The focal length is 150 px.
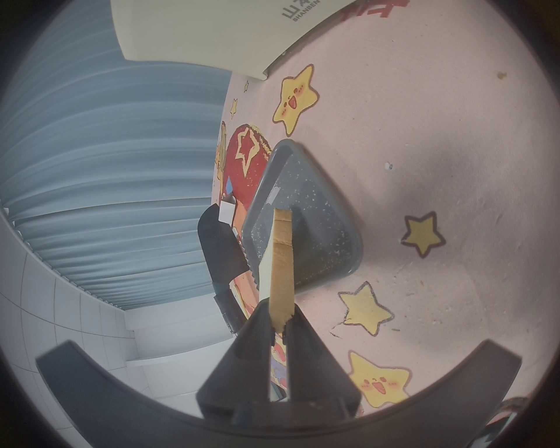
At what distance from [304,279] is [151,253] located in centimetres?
180.2

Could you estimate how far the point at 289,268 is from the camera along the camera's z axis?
0.094 meters

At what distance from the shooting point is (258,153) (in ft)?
0.559

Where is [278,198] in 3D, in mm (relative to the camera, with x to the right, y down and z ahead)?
(-1, -23, 136)

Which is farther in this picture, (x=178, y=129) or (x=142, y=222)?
(x=142, y=222)

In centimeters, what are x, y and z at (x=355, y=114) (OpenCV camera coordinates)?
(4.2, -6.1, 6.8)

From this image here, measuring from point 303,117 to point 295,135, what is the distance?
1.6 centimetres

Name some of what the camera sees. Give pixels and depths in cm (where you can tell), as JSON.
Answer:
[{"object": "tray", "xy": [317, 233], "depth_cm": 10.2}, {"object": "bread", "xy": [280, 257]}]

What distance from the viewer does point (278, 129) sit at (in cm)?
13.0

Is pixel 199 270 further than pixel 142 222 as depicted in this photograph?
Yes

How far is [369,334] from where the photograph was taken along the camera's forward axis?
2.93 inches

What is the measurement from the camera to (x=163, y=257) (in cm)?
140.9

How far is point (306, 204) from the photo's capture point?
0.108 metres

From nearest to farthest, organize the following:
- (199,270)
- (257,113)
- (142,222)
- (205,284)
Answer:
1. (257,113)
2. (142,222)
3. (199,270)
4. (205,284)

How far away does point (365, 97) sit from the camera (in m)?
0.060

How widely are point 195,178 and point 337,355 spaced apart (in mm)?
1122

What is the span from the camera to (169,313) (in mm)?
2512

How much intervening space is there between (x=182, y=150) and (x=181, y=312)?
3.398m
